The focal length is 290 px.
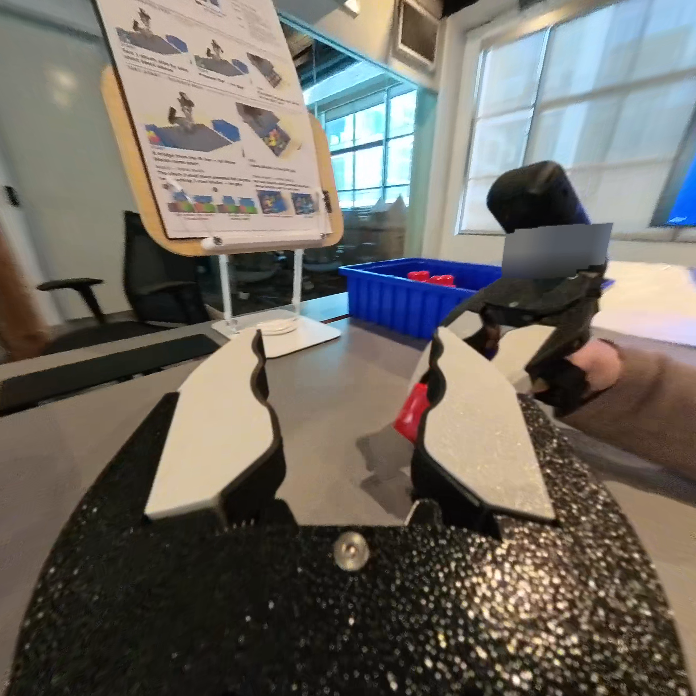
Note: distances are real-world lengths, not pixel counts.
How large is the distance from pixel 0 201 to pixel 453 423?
3.868 metres

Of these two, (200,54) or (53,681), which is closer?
(53,681)

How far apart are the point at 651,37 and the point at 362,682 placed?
4.698m

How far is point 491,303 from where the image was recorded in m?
0.235

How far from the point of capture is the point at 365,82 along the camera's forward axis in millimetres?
4063

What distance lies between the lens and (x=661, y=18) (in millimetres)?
2554

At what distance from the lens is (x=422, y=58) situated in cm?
324.1

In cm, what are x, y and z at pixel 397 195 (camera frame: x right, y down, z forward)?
(77.8, -239.7, 459.2)

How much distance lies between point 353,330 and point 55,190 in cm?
360.1

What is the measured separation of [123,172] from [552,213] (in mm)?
3949

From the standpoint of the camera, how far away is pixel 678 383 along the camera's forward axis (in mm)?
209

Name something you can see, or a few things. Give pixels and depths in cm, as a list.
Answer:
- blue plastic bin (395, 301): 53.3 cm
- picture sheet (226, 132): 43.0 cm

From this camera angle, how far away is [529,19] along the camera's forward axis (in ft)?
10.122

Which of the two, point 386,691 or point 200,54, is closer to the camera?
point 386,691

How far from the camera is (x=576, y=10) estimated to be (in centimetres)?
284.5

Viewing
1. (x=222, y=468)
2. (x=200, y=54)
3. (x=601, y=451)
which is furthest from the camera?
(x=200, y=54)

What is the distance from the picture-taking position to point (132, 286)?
4.954 ft

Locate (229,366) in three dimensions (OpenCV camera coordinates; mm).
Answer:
(-40, 6, 99)
